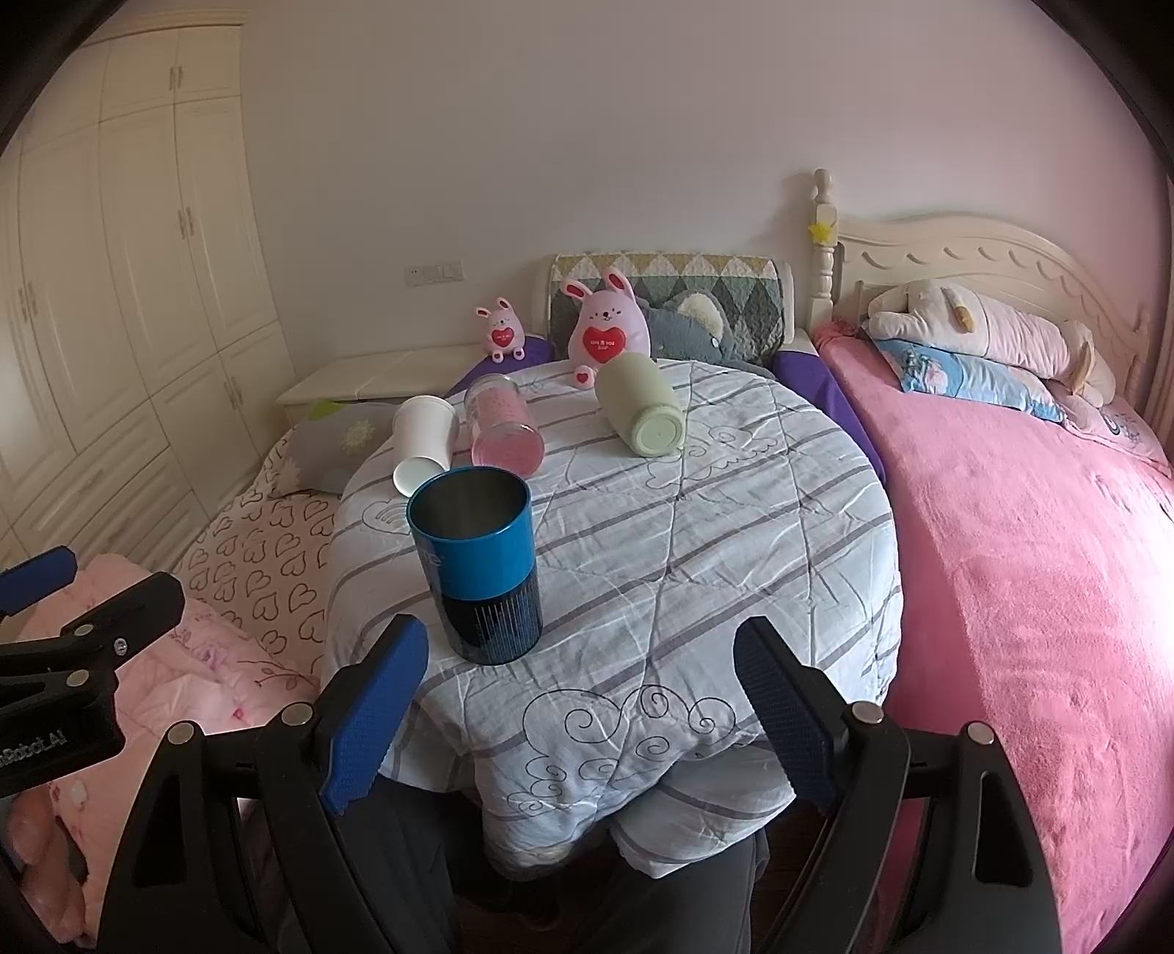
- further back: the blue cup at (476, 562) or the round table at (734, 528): round table
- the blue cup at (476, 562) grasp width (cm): 6.1
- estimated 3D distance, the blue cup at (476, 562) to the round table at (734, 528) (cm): 22.0
